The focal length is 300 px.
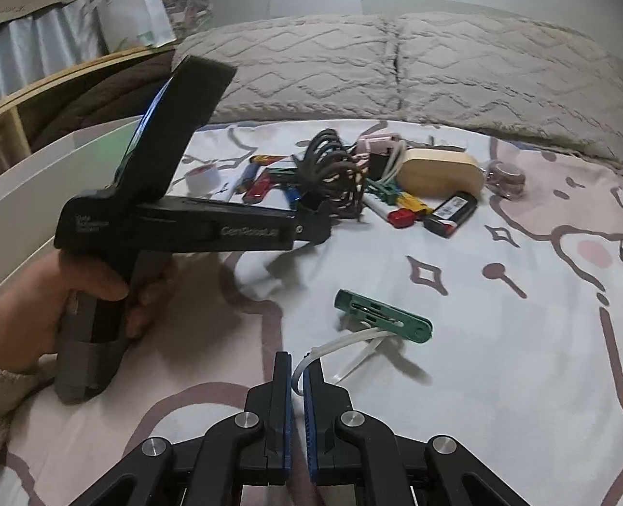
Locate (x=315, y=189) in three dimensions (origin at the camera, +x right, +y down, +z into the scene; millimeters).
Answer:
(4, -50, 232)

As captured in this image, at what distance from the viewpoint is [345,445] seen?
2.69 inches

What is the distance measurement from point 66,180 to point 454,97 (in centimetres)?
68.7

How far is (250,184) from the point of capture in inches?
12.79

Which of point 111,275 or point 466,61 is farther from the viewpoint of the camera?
point 466,61

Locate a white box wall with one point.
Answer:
(34, 185)

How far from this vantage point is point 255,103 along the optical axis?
648mm

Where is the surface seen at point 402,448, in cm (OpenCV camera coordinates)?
(2.6, 5.3, 6.7)

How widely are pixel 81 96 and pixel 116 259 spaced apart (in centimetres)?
78.4

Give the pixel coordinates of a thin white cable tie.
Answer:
(342, 339)

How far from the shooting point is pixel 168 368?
5.38 inches

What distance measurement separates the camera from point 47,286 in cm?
10.4

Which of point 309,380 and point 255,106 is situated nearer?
point 309,380

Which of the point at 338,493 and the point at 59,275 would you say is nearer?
the point at 338,493

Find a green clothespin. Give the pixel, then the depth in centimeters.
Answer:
(383, 315), 12.9 centimeters

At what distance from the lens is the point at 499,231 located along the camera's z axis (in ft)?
0.706

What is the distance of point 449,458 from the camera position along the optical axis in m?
0.057

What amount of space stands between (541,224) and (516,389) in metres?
0.190

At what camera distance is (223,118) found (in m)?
0.682

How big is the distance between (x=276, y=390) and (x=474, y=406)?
8.9 centimetres
